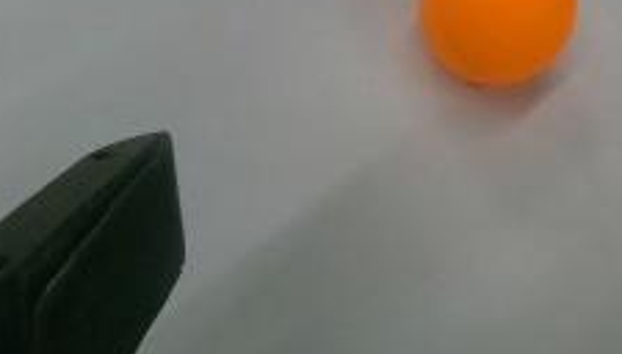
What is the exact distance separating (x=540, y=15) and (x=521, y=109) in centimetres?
3.3

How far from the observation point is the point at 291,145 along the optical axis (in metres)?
0.15

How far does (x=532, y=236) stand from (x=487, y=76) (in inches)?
1.64

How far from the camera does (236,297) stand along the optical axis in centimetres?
14.1

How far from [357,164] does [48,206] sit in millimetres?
89

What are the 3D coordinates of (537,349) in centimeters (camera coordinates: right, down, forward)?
(5.3, 4.0, 13.7)

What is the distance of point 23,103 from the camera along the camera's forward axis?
6.11 inches

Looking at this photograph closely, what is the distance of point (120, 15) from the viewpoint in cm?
16.4

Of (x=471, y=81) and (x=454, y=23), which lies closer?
(x=454, y=23)

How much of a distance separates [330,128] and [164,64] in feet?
0.15

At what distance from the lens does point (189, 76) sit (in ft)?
0.52

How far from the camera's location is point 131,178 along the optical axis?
78mm

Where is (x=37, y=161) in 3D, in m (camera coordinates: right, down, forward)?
(-0.063, -0.004, 0.150)

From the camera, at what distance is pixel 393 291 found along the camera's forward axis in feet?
0.46

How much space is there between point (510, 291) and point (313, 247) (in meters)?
0.05

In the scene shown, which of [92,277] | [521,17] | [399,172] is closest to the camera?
[92,277]

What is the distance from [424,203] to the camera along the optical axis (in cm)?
14.9

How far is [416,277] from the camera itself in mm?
143

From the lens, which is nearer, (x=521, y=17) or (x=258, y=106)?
(x=521, y=17)

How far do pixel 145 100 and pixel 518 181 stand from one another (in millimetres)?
97

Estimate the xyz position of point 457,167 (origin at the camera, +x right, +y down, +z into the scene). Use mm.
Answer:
(38, -2, 152)

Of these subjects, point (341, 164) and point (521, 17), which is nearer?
point (521, 17)

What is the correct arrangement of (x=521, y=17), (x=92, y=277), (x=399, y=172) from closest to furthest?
1. (x=92, y=277)
2. (x=521, y=17)
3. (x=399, y=172)
